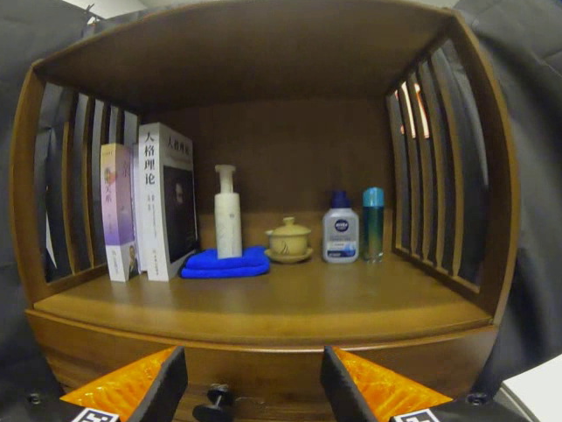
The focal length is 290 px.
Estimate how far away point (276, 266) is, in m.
0.466
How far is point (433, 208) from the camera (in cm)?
35.7
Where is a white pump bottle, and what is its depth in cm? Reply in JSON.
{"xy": [225, 201], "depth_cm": 47.1}
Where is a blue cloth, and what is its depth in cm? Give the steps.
Position in the image: (206, 267)
Opposite edges: (185, 265), (268, 260)
Apparent span = √((268 − 185)² + (265 − 260)²) = 83 px
True span ≈ 12.7 cm
Distance from the camera = focal length × true span / apparent span = 290 × 12.7 / 83 = 44.4 cm
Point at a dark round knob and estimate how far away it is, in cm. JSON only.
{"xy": [210, 413], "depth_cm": 20.1}
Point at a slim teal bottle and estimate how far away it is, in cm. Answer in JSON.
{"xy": [373, 194], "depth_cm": 44.5}
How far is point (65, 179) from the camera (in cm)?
34.4
